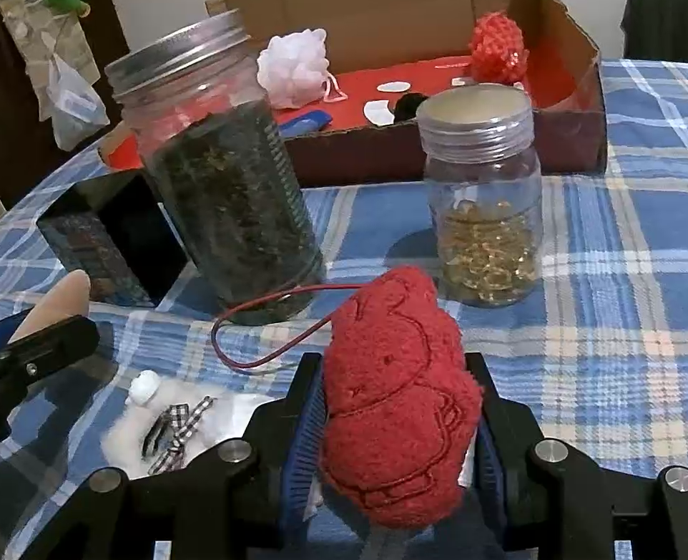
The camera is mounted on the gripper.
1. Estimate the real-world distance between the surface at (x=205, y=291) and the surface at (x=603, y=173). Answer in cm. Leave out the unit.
23.0
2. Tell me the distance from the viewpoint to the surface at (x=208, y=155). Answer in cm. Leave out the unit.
14.8
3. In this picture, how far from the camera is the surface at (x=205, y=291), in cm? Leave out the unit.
23.0
